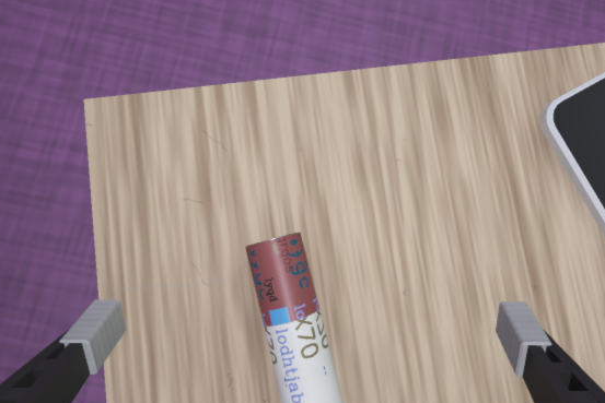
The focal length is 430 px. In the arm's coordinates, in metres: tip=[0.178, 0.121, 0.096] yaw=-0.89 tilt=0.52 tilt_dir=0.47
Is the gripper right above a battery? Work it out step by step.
Battery: at (295, 333)
Spot straight below the gripper: (306, 298)
Gap right in the image ≈ -0.004 m
Gap up in the image ≈ -0.011 m
Image right, in the arm's axes = (cos(yaw), sin(yaw)) = (cos(-0.89), sin(-0.89)) = (0.629, -0.777)
Image up, in the arm's axes = (-sin(yaw), cos(yaw)) = (0.777, 0.629)
Move = gap right · image right + gap up · image up = -0.004 · (0.629, -0.777) + (-0.011) · (0.777, 0.629) = (-0.011, -0.004) m
Target = tip + move = (0.178, 0.121) + (-0.011, -0.004) = (0.167, 0.117) m
Distance to move = √((-0.011)² + (-0.004)²) = 0.012 m
Lined up (within 0.02 m)? 0.012 < 0.02, so yes
